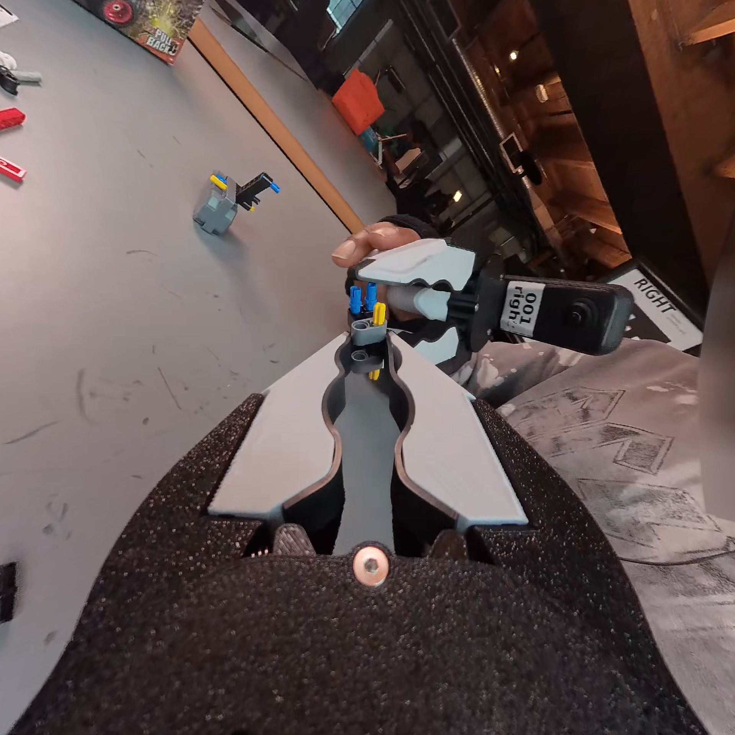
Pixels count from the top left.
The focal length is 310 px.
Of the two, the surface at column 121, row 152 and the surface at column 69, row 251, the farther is the surface at column 121, row 152.
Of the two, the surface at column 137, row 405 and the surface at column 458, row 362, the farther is the surface at column 458, row 362.
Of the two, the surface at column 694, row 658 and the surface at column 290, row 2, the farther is the surface at column 290, row 2.
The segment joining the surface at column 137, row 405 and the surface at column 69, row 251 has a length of 10 cm.
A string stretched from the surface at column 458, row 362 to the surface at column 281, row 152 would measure 57 cm.
